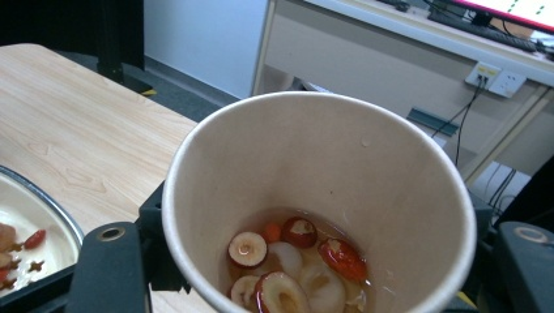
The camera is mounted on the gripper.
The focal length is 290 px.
Estimate the camera's range to pixel <67, 101>. Use mm. Just the number. Answer: 438
From where this photo was taken, how far away is pixel <375, 154>? Use mm. Just the number. Answer: 97
Range to pixel <443, 34>? Use mm. Just the number. Answer: 1069
How far off is pixel <497, 46> from whoever took this picture? Use mm. Just the number. Answer: 1042
